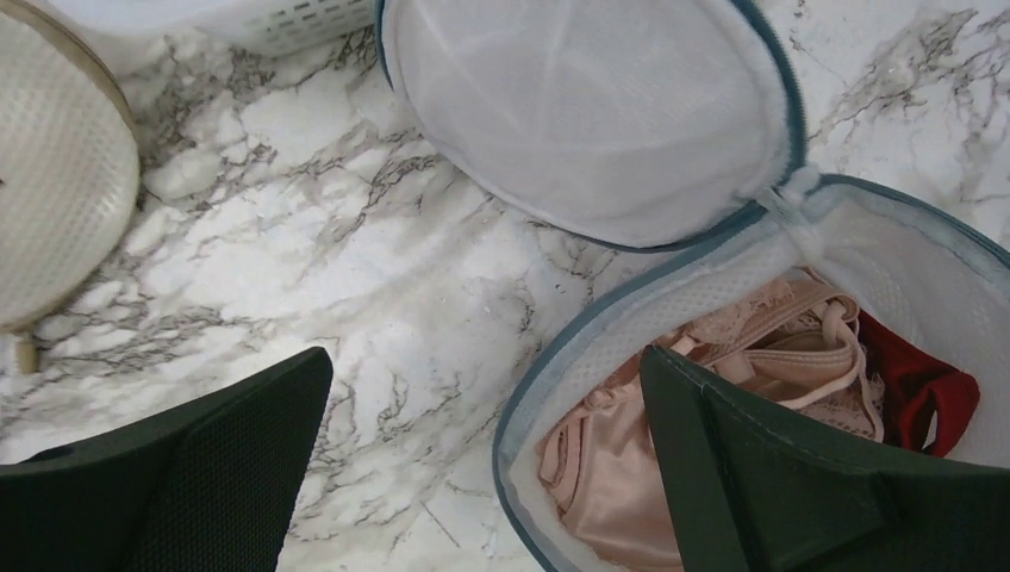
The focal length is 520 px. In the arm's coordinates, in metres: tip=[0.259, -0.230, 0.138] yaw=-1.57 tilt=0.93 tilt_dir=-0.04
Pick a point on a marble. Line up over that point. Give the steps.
Marble: pixel (317, 237)
Going straight down, the gripper lands at: (481, 341)
Offset right in the image ~ -0.086 m
Offset up in the image ~ 0.055 m
Image right, in the arm's axes = (cos(yaw), sin(yaw)) = (cos(-1.57), sin(-1.57)) = (0.001, -1.000)
Image up, in the arm's axes = (-sin(yaw), cos(yaw)) = (1.000, 0.001)
Move = offset right * image right + offset up * image up = -0.086 * (0.001, -1.000) + 0.055 * (1.000, 0.001) = (0.055, 0.086) m
Target = tip + move = (0.259, -0.230) + (0.055, 0.086) = (0.314, -0.144) m
Distance to move = sqrt(0.055**2 + 0.086**2) = 0.102 m
Lined up to begin with (within 0.02 m)? 0.102 >= 0.02, so no
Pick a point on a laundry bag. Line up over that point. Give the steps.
Laundry bag: pixel (611, 107)
Going straight down, the gripper lands at: (481, 341)
Offset right in the image ~ 0.041 m
Offset up in the image ~ 0.079 m
Image right, in the arm's axes = (cos(yaw), sin(yaw)) = (cos(-1.57), sin(-1.57)) = (0.001, -1.000)
Image up, in the arm's axes = (-sin(yaw), cos(yaw)) = (1.000, 0.001)
Move = offset right * image right + offset up * image up = 0.041 * (0.001, -1.000) + 0.079 * (1.000, 0.001) = (0.079, -0.041) m
Target = tip + move = (0.259, -0.230) + (0.079, -0.041) = (0.338, -0.271) m
Distance to move = sqrt(0.079**2 + (-0.041)**2) = 0.089 m
Lined up to begin with (within 0.02 m)? 0.089 >= 0.02, so no
